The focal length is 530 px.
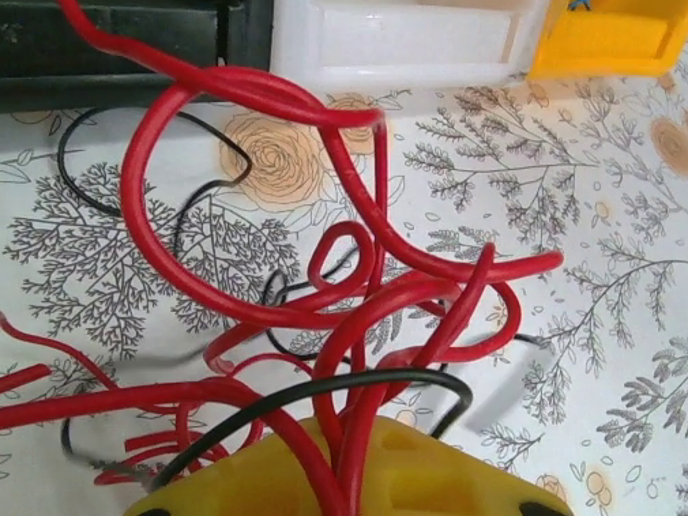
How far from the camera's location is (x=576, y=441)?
21.0 cm

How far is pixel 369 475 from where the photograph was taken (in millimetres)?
71

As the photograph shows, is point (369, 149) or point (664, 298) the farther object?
point (664, 298)

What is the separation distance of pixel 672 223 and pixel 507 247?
126 mm

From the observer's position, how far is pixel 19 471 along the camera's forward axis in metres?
0.128

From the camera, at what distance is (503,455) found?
19.2 centimetres

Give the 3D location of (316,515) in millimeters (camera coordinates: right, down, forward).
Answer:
(-3, 30, 62)

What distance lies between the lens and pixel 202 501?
0.066 meters

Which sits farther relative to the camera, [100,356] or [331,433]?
[100,356]

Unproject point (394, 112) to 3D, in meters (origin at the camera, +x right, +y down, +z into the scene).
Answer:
(0.021, -0.062, 0.226)

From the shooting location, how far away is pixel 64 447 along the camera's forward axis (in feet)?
0.440

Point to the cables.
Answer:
(357, 282)

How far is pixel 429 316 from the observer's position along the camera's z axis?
0.652 feet

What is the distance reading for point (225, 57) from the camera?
0.496 ft

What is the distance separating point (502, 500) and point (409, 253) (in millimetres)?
39

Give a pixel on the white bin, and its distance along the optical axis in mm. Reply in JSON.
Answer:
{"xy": [410, 7], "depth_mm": 183}

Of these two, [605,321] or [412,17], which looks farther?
[605,321]

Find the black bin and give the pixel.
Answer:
(70, 34)

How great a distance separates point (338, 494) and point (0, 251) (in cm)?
12.7

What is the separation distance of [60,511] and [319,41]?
14.8 centimetres
